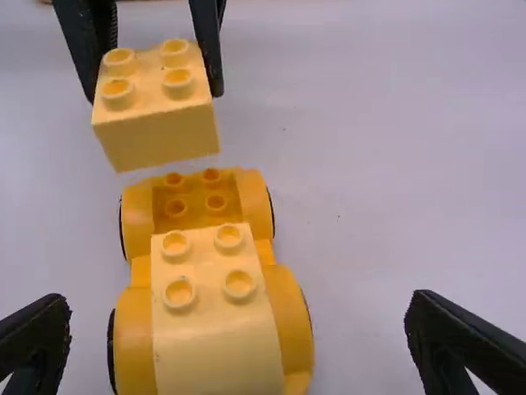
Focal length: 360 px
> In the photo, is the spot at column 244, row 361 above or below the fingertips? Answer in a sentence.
The spot at column 244, row 361 appears below the fingertips in the photo.
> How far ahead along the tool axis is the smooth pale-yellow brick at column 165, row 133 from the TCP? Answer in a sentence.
To be level with the smooth pale-yellow brick at column 165, row 133, the gripper must still advance 2.2 cm.
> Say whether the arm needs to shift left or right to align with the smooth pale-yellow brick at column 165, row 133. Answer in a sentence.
Horizontally, the smooth pale-yellow brick at column 165, row 133 is offset from the gripper to the left.
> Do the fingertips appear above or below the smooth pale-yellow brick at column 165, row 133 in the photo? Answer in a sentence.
In the photo, the fingertips are below the smooth pale-yellow brick at column 165, row 133.
